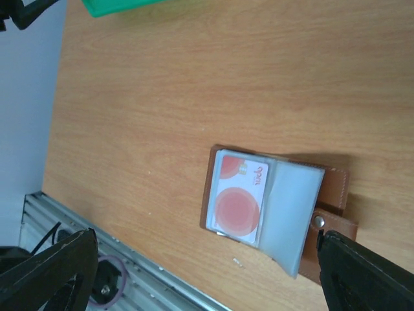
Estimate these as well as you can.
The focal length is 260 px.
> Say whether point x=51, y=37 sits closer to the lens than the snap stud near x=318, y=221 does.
no
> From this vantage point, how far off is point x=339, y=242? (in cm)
7.9 centimeters.
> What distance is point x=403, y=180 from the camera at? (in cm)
I'd say 20.4 centimeters.
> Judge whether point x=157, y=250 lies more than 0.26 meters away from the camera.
yes
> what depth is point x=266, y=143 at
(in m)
It's about 0.276 meters away.
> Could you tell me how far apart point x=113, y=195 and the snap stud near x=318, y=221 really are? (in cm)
About 33.6 centimeters apart.
